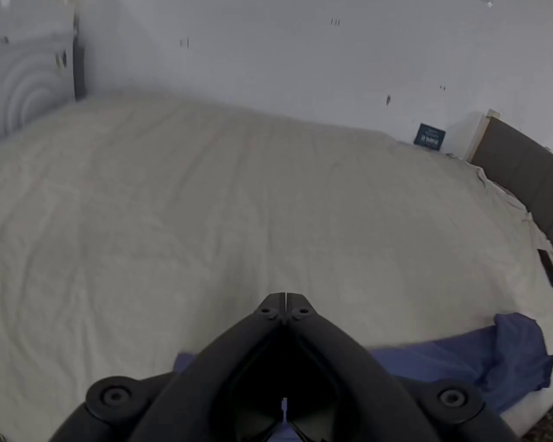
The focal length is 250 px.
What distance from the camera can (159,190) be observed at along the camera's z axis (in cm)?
45.0

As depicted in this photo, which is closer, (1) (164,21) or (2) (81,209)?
(2) (81,209)

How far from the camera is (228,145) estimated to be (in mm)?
652

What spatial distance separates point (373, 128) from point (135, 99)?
1113 millimetres

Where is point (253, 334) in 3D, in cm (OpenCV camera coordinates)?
(-0.8, 4.1, 8.3)

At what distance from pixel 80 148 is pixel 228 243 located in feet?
1.65

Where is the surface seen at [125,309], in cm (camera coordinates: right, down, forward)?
(-19.3, 12.0, 27.0)

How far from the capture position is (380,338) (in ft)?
1.01

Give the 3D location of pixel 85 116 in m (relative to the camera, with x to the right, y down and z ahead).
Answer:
(-0.683, -0.340, 0.644)

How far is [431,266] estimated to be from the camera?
17.02 inches

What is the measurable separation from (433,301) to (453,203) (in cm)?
43.8

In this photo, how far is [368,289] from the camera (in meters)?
0.37

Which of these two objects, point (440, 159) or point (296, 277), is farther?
point (440, 159)

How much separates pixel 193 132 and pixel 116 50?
2.626 feet

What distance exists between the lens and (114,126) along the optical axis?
0.62 m

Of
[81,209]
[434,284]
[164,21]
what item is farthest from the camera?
[164,21]

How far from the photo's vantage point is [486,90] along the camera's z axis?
0.86 metres

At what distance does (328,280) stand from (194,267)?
0.20 metres

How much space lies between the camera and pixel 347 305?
347mm

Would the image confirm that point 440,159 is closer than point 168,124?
No

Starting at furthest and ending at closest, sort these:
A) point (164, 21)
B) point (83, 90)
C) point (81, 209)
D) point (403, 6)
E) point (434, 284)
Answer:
point (83, 90) → point (164, 21) → point (403, 6) → point (434, 284) → point (81, 209)

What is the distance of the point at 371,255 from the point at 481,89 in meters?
1.25

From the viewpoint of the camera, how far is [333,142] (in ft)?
2.72
